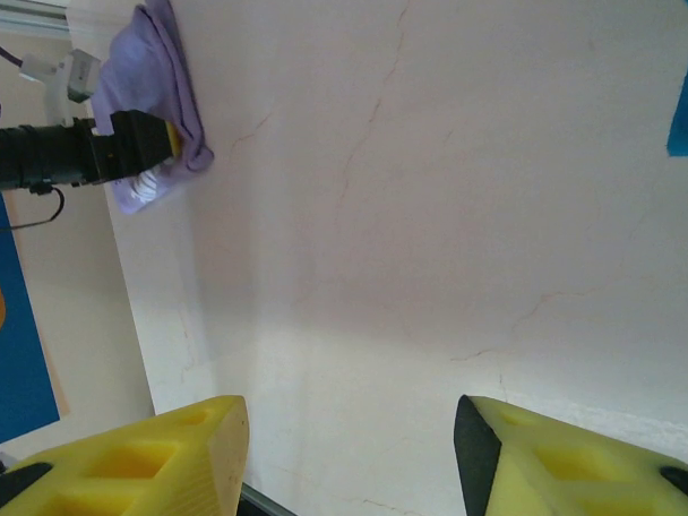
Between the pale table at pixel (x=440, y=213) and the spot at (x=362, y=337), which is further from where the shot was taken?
the spot at (x=362, y=337)
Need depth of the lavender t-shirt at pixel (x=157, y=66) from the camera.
45.9 cm
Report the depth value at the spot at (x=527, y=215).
24.6 cm
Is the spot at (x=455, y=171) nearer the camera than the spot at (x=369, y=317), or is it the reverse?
the spot at (x=455, y=171)
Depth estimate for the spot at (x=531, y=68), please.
22.9 cm
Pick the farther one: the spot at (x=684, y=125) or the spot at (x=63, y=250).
the spot at (x=63, y=250)
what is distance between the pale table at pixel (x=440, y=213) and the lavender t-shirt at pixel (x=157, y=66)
35.2 cm
